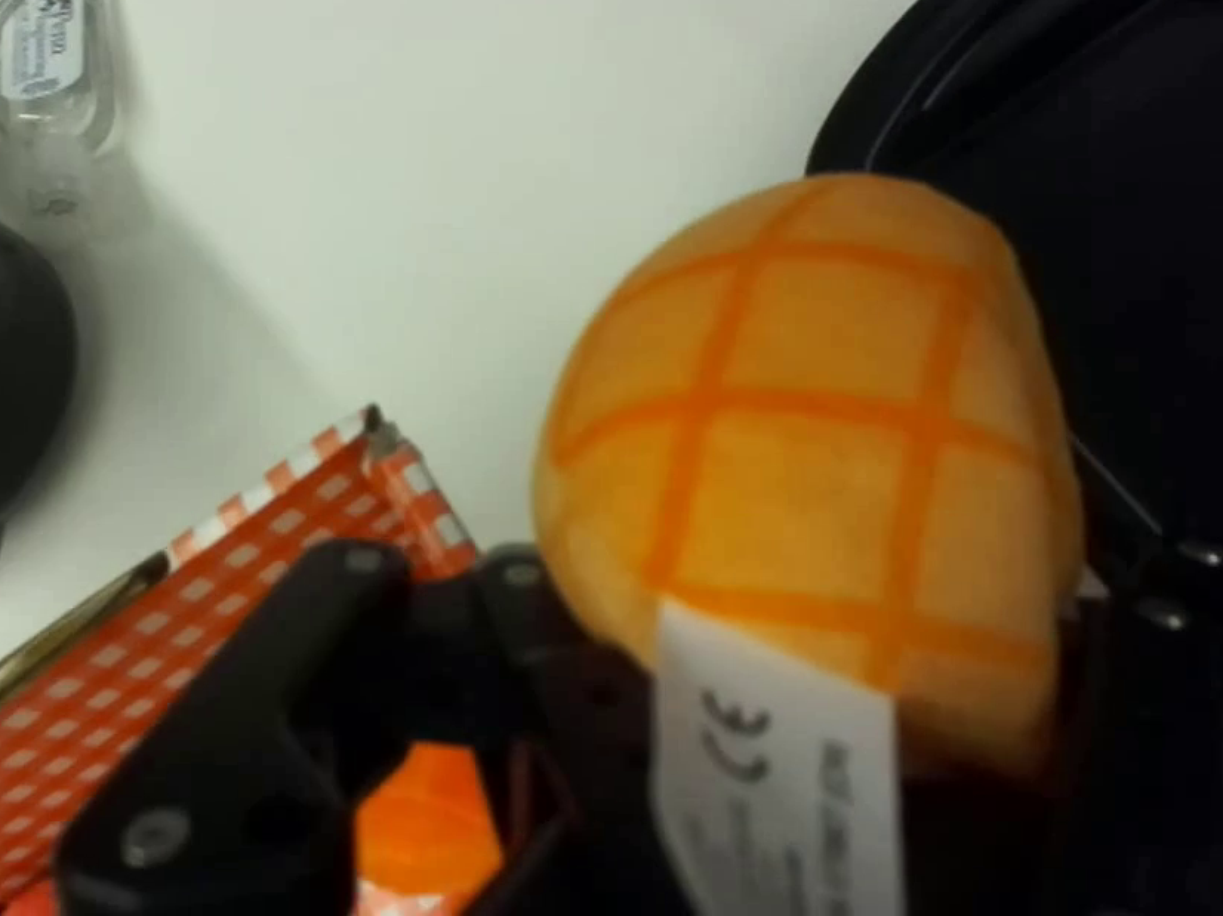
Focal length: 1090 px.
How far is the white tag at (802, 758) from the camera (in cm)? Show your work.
Real span ~ 2.0 cm
Edges: (653, 758), (898, 758)
Span in pixels = 898 - 653 = 245 px
Depth = focal length * real span / span in pixels = 1090 * 2.0 / 245 = 8.9 cm
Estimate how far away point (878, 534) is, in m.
0.098
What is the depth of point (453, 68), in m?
0.320
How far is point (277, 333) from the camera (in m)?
0.318
